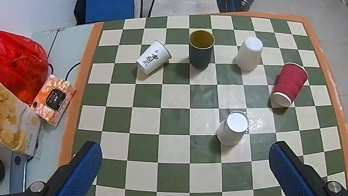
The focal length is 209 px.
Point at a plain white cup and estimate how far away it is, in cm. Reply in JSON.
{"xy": [248, 52], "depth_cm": 54.5}
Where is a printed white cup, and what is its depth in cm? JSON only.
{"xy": [153, 57], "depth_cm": 55.3}
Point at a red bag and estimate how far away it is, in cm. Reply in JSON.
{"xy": [8, 61], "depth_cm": 44.0}
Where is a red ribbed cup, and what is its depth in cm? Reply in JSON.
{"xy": [289, 84], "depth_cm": 51.2}
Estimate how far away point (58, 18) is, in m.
0.90
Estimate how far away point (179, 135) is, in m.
0.50
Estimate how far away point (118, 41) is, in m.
0.65
